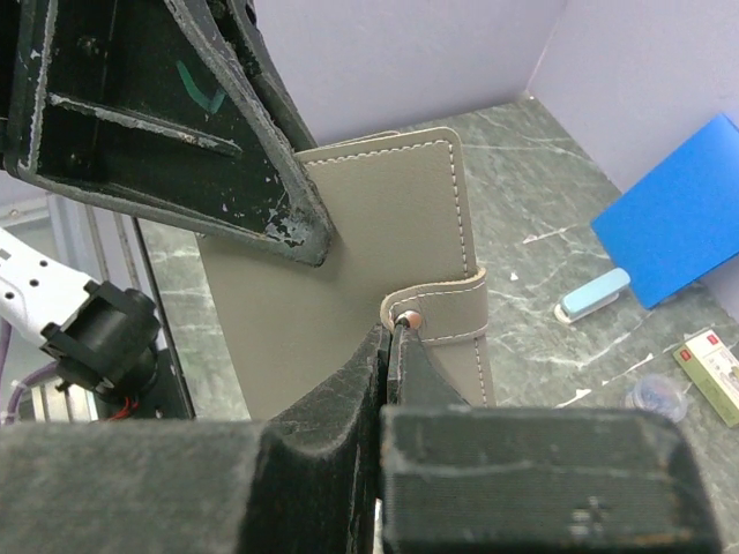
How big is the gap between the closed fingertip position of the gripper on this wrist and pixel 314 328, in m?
0.025

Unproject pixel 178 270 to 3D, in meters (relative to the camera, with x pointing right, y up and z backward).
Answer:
(-0.238, 0.008, -0.650)

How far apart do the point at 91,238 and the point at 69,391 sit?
0.663 ft

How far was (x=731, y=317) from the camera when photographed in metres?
0.672

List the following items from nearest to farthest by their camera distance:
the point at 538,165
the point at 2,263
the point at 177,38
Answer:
the point at 177,38 → the point at 2,263 → the point at 538,165

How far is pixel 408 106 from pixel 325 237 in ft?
2.457

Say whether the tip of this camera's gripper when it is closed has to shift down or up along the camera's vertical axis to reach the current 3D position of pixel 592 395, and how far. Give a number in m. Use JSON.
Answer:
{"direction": "down", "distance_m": 0.128}

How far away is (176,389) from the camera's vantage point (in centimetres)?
55.8

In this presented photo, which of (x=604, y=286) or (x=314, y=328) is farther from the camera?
(x=604, y=286)

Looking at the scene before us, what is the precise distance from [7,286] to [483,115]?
0.723m

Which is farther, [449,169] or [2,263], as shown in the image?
[2,263]

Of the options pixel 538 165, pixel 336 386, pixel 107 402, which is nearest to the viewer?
pixel 336 386

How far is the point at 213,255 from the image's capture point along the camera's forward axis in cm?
15.1

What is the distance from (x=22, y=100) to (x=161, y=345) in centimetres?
49.7

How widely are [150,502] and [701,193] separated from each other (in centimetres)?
74.7

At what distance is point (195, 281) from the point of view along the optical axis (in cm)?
64.4

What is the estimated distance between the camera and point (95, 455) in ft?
0.112

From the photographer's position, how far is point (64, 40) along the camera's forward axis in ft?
0.424

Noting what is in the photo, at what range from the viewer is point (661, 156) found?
0.709 m

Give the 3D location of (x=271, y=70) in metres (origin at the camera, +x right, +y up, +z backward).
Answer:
(-0.029, 0.062, -0.154)

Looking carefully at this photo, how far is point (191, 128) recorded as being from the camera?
139 millimetres

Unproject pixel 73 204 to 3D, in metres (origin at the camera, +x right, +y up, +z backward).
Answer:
(-0.384, 0.094, -0.685)

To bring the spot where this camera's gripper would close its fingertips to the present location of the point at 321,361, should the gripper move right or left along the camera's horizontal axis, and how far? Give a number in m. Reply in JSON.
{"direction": "left", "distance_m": 0.022}

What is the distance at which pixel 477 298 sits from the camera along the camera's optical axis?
144 millimetres

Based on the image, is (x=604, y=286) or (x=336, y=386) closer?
(x=336, y=386)

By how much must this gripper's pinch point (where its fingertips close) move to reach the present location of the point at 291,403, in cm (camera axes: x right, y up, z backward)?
(-3.3, -2.3, -1.5)

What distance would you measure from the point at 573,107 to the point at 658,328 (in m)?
0.412
